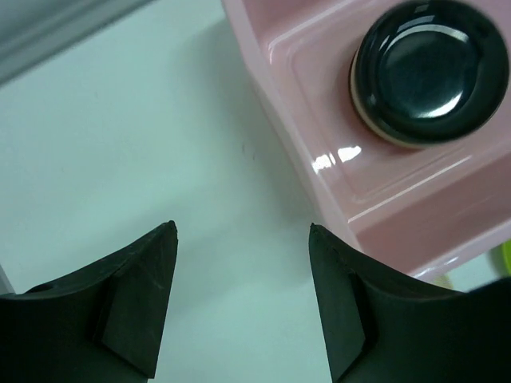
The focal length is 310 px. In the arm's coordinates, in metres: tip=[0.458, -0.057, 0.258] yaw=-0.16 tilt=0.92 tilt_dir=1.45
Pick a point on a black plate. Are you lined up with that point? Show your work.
Black plate: at (432, 68)
Going straight down, the gripper lands at: (263, 215)
Gap right in the picture ≈ 0.184 m
Gap up in the picture ≈ 0.155 m
Picture right, in the arm's axes = (cos(yaw), sin(yaw)) = (cos(-0.16), sin(-0.16)) = (0.987, -0.159)
Picture up, in the arm's axes = (-sin(yaw), cos(yaw)) = (0.159, 0.987)
Move = gap right · picture right + gap up · picture up = 0.184 · (0.987, -0.159) + 0.155 · (0.159, 0.987) = (0.206, 0.124) m
Target = tip + move = (0.458, -0.057) + (0.206, 0.124) = (0.664, 0.067) m
Distance to move = √(0.206² + 0.124²) = 0.240 m
Lined up (within 0.02 m)? 0.240 ≥ 0.02, so no
